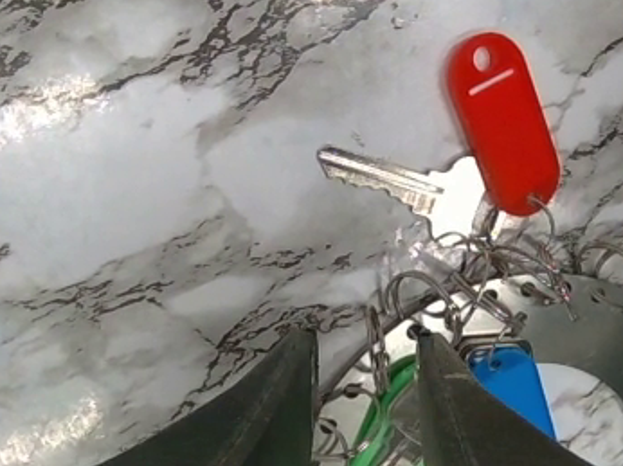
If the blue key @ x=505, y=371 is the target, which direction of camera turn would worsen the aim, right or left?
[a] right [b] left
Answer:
[b] left
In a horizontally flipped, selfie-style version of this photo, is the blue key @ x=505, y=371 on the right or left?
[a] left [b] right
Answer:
[a] left
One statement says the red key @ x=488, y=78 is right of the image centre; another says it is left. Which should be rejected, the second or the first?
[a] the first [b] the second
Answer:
[b] the second
